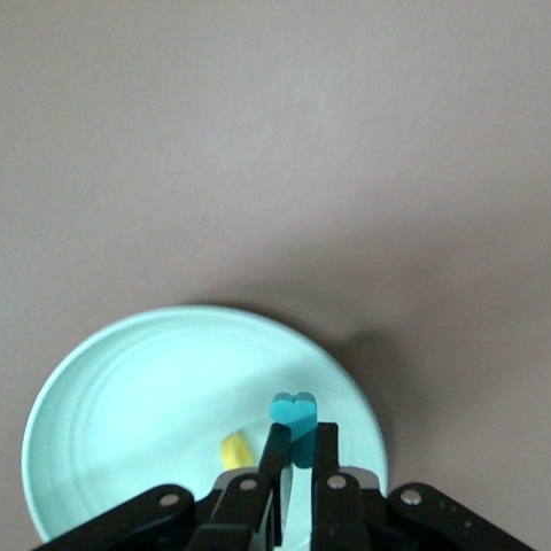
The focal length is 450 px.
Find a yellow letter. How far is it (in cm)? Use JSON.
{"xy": [234, 450], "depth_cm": 24.9}
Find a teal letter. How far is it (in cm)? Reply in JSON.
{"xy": [294, 412], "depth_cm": 16.0}
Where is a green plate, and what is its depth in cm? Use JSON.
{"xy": [121, 392], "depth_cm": 25.2}
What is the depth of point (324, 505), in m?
0.11
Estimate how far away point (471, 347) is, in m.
0.26
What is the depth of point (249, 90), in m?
0.23
